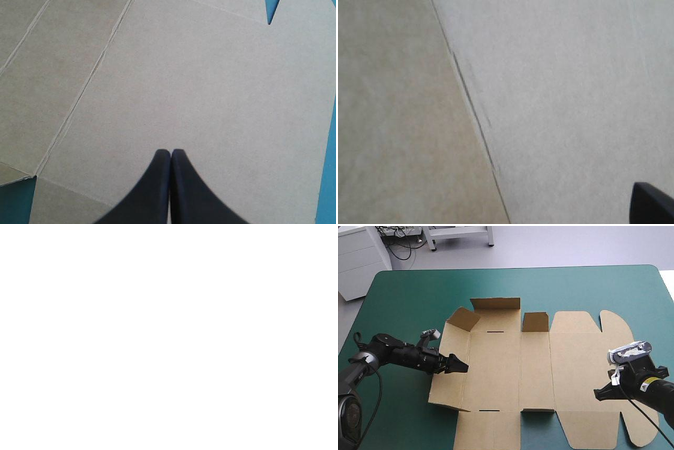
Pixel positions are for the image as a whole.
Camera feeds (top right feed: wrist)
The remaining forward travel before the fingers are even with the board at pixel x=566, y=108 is 9.5 cm.
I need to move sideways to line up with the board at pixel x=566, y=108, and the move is 2.6 cm to the right.
